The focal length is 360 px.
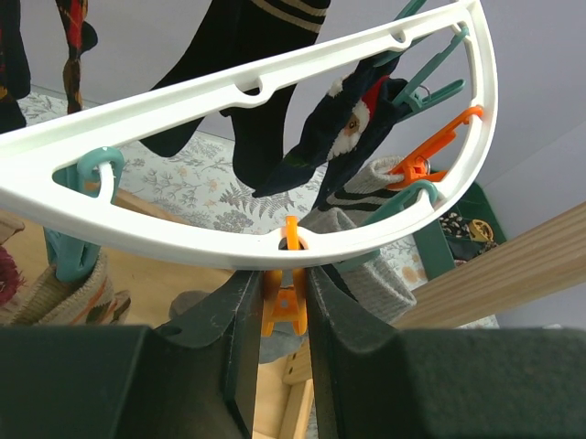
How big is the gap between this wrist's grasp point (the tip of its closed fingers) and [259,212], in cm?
53.2

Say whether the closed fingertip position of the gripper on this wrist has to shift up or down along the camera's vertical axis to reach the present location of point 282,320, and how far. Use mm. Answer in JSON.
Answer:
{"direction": "down", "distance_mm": 22}

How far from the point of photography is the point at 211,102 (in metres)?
0.124

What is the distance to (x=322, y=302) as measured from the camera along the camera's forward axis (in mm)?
97

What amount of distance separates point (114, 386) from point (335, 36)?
0.635 m

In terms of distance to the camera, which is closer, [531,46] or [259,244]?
[259,244]

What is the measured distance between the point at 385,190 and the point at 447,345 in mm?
225

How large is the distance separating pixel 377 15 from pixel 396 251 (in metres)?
0.469

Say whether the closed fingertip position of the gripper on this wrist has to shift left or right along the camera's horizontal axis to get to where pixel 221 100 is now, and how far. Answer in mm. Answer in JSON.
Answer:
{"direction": "left", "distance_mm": 22}

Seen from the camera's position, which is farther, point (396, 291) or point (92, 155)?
point (396, 291)

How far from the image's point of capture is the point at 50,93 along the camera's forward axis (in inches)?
23.89

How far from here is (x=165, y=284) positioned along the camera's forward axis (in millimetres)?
522

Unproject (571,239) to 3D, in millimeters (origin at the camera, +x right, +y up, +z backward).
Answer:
(180, -10, -224)

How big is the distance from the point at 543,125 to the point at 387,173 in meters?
0.766

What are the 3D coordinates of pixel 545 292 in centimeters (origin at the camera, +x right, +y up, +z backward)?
(17.2, -4.6, -23.5)

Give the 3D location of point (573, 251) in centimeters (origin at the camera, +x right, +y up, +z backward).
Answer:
(17.9, -1.8, -22.0)

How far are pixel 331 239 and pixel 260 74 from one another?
69mm

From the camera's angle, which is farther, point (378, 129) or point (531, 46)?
point (531, 46)

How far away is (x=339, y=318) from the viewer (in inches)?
3.33

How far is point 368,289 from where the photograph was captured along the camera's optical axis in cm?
21.1

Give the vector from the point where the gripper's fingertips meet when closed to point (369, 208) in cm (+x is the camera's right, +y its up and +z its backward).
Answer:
(6.2, 2.9, -11.1)

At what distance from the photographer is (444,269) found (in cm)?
74.9

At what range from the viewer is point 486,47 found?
21.7cm

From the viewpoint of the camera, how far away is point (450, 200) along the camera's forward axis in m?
0.163

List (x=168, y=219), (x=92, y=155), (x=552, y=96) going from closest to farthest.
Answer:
(x=92, y=155), (x=168, y=219), (x=552, y=96)

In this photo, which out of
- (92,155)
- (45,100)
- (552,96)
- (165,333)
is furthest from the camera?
(552,96)
